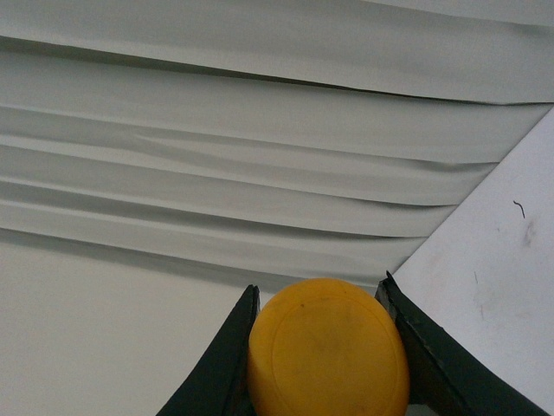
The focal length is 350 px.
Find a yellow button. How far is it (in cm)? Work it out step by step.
Pixel: (327, 355)
Edge pixels: (249, 347), (402, 347)
Size in the image = 402 - 249 = 153 px
Actual size: about 3.5 cm
Depth = focal length * actual size / size in the image = 350 * 3.5 / 153 = 8.0 cm
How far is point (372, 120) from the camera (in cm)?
41.0
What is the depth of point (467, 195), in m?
0.555
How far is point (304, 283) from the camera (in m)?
0.084
